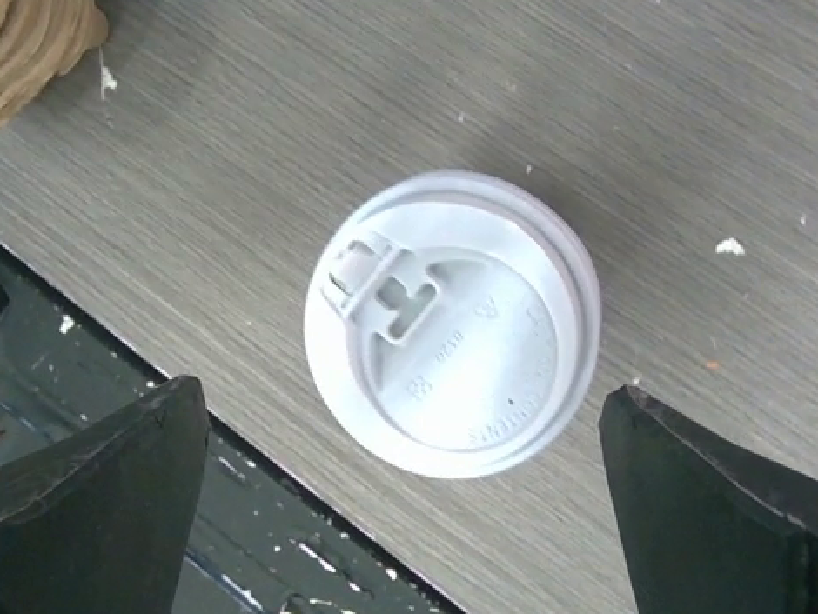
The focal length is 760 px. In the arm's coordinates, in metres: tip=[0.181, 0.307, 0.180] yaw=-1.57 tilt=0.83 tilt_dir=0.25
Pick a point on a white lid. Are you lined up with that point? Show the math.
White lid: at (455, 291)
Going straight down, the gripper lands at: (466, 357)
Gap right in the picture ≈ -0.003 m
Gap up in the picture ≈ 0.019 m
Picture right, in the arm's axes = (cos(yaw), sin(yaw)) = (cos(-1.57), sin(-1.57)) = (0.001, -1.000)
Picture up, in the arm's axes = (-sin(yaw), cos(yaw)) = (1.000, 0.001)
Move = gap right · picture right + gap up · picture up = -0.003 · (0.001, -1.000) + 0.019 · (1.000, 0.001) = (0.019, 0.003) m
Target = tip + move = (0.181, 0.307) + (0.019, 0.003) = (0.200, 0.310) m
Distance to move = √(0.019² + 0.003²) = 0.019 m
Lined up (within 0.02 m)? 0.019 < 0.02, so yes
